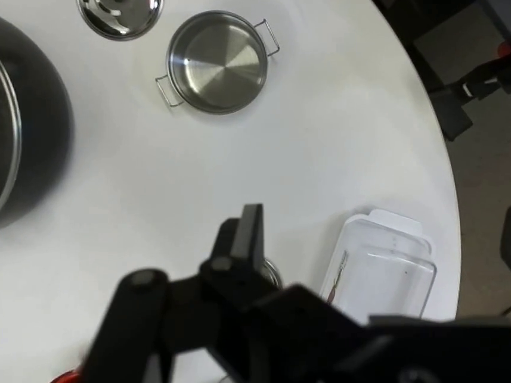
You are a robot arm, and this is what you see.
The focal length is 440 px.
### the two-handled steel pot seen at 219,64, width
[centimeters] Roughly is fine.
~10 cm

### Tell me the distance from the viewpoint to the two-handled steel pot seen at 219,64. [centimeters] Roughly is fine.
~45 cm

